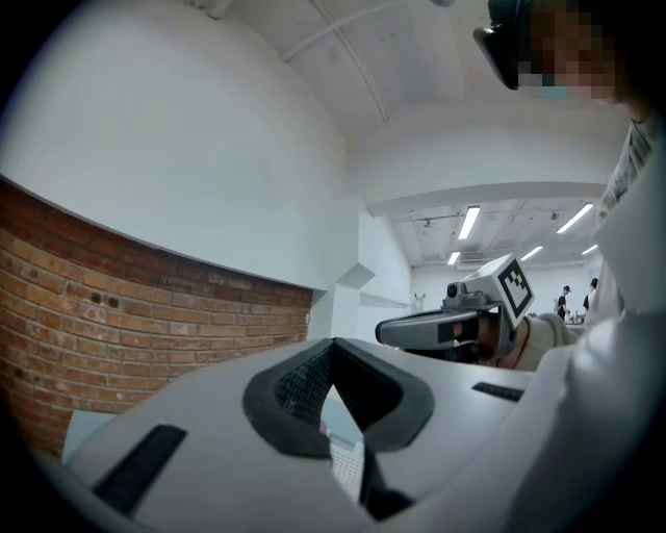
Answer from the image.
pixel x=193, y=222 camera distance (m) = 0.424
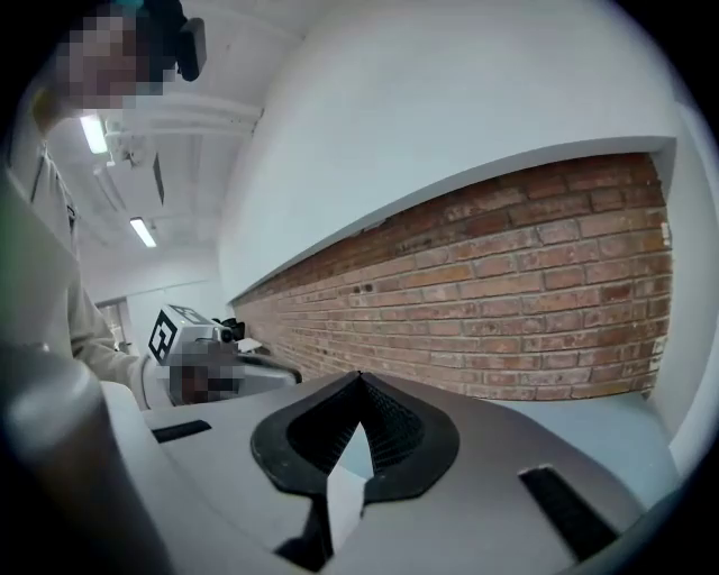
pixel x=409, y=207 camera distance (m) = 0.479
